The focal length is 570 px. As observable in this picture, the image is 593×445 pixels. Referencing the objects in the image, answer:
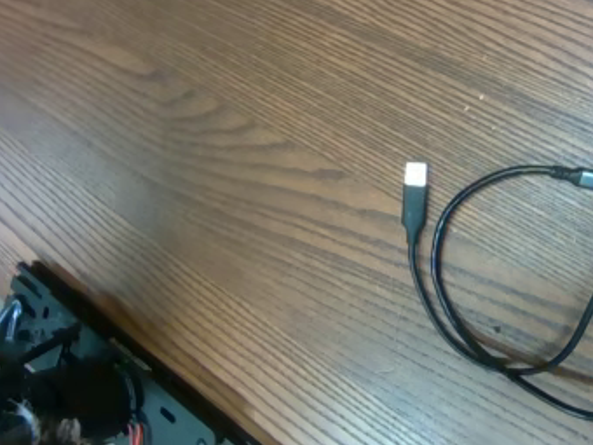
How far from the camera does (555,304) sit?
1.000 feet

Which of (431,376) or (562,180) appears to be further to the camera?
(431,376)

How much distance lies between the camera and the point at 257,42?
406 millimetres

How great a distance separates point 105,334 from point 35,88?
230 millimetres

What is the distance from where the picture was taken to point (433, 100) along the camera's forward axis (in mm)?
340

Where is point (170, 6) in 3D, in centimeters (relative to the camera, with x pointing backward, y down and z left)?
(-44.7, -16.3, 9.4)

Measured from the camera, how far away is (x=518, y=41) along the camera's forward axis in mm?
313

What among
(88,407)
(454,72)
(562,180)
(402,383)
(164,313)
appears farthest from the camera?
(164,313)

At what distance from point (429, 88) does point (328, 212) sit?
0.338 feet

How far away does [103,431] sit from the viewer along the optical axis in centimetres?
41.3

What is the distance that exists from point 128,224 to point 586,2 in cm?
36.4

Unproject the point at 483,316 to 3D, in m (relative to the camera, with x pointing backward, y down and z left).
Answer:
(-0.326, 0.056, -0.112)

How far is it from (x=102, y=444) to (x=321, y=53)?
1.053 ft

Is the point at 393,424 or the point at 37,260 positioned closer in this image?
the point at 393,424

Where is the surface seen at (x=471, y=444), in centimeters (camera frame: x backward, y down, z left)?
(-33.1, 13.6, -10.7)

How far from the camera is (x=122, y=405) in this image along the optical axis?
426 mm

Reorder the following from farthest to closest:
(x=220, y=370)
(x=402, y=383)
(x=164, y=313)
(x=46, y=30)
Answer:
(x=46, y=30)
(x=164, y=313)
(x=220, y=370)
(x=402, y=383)

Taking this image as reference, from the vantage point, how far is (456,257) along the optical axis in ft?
1.097

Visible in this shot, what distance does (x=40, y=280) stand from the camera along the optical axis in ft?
1.644

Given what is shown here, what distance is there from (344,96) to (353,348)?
0.165 metres

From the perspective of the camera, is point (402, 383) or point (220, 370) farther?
point (220, 370)

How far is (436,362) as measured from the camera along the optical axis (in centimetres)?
34.2

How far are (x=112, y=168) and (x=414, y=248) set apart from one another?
0.267 metres
